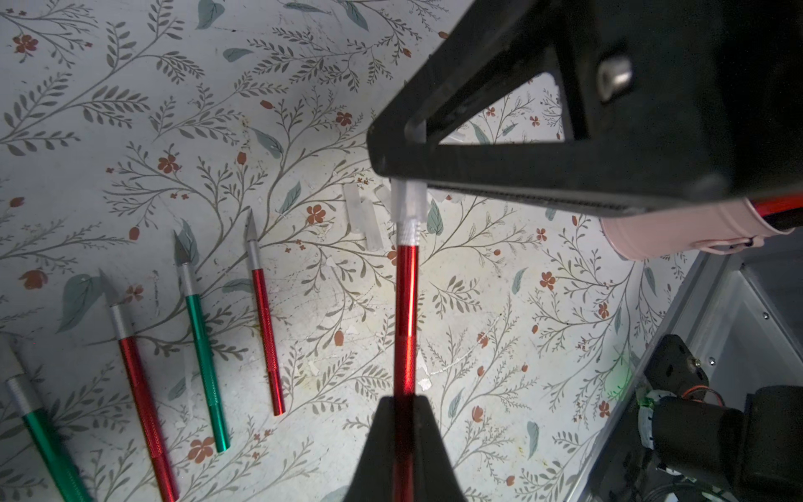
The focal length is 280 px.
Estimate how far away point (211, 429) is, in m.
0.179
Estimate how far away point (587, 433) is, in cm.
26.8
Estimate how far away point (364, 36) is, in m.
0.281
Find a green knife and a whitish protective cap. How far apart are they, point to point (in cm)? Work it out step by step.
Green knife: at (182, 257), depth ≈ 19.3 cm
Whitish protective cap: at (408, 190), depth ≈ 8.9 cm
Gap in the image plane ≈ 15.4 cm
Depth gap = 19.3 - 8.9 = 10.4 cm
Straight-line distance = √(gap in the image plane² + depth gap²) = √(15.4² + 10.4²) = 18.6 cm
